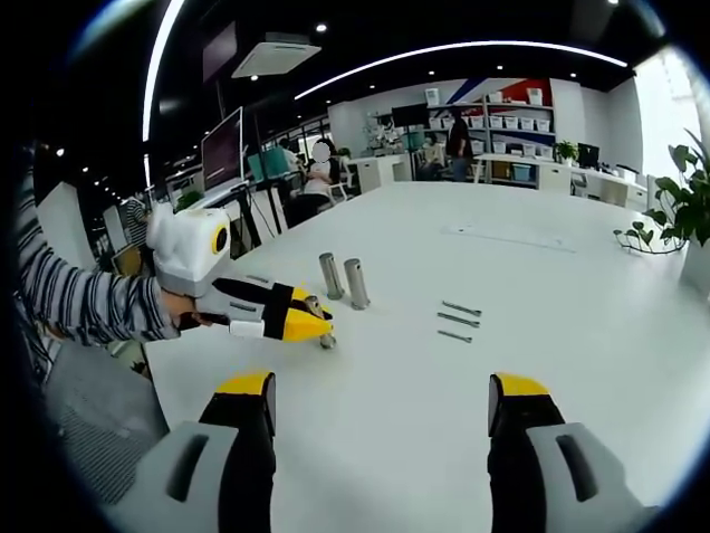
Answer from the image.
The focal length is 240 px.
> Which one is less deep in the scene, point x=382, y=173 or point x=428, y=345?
point x=428, y=345
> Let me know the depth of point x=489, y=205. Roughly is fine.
0.60 metres
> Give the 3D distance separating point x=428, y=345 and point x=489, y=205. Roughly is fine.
0.56 metres
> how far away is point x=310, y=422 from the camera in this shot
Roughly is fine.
0.17 metres
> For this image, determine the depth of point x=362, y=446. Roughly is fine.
0.14 metres
